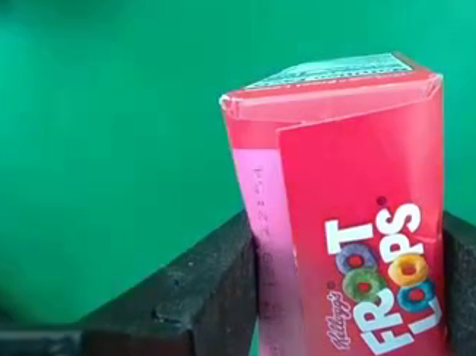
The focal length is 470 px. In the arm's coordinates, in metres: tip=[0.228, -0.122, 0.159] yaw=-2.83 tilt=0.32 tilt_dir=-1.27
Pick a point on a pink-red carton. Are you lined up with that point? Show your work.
Pink-red carton: at (335, 229)
Where the gripper would land: (345, 228)
Gap right in the image ~ -0.004 m
Gap up in the image ~ 0.005 m
Image right, in the arm's axes = (cos(yaw), sin(yaw)) = (cos(-2.83), sin(-2.83)) = (-0.952, -0.307)
Image up, in the arm's axes = (-sin(yaw), cos(yaw)) = (0.307, -0.952)
Move = gap right * image right + gap up * image up = -0.004 * (-0.952, -0.307) + 0.005 * (0.307, -0.952) = (0.005, -0.004) m
Target = tip + move = (0.228, -0.122) + (0.005, -0.004) = (0.233, -0.126) m
Distance to move = sqrt(0.005**2 + (-0.004)**2) = 0.006 m
Lined up (within 0.02 m)? 0.006 < 0.02, so yes
